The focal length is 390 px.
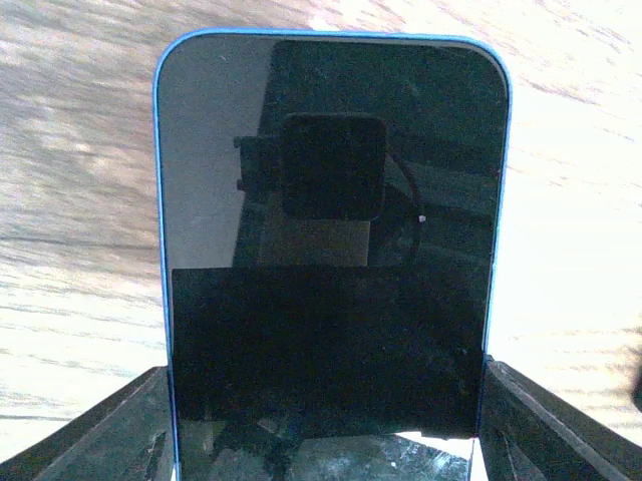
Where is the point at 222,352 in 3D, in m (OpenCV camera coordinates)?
(-0.023, 0.025, 0.089)

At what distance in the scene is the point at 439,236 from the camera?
0.08 metres

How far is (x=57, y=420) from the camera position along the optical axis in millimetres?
133

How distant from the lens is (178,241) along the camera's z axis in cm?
8.5

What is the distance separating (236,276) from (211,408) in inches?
1.25

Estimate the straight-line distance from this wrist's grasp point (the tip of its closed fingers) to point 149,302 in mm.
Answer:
74

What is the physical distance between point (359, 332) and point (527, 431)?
0.121 ft

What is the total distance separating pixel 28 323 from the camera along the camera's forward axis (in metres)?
0.12

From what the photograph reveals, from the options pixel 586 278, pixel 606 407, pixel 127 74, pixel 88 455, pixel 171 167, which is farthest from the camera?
pixel 606 407

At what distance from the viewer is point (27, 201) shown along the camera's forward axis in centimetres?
11.8

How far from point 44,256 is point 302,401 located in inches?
3.72

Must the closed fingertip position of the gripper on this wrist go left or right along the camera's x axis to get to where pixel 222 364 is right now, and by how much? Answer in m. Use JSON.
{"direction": "left", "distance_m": 0.024}

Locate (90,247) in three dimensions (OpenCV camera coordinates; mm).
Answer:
(-76, 1, 126)

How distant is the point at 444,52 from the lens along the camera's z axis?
77 millimetres

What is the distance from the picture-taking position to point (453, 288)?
3.40 inches

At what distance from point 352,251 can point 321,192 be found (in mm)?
14

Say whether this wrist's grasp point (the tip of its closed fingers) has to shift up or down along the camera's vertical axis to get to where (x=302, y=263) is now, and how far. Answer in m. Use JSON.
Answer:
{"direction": "up", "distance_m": 0.031}

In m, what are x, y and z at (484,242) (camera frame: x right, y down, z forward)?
(0.034, 0.000, 0.085)

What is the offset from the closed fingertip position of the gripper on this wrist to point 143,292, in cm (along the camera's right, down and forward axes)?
(-6.2, -1.8, 3.8)

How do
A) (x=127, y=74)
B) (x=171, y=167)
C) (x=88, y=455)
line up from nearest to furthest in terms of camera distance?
(x=88, y=455)
(x=171, y=167)
(x=127, y=74)

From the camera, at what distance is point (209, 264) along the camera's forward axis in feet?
0.28

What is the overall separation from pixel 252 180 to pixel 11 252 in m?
0.09

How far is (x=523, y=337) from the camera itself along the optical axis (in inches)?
7.56

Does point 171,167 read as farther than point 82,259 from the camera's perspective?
No

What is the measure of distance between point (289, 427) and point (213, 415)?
18mm

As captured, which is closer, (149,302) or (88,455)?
(88,455)

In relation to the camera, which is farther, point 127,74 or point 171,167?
point 127,74
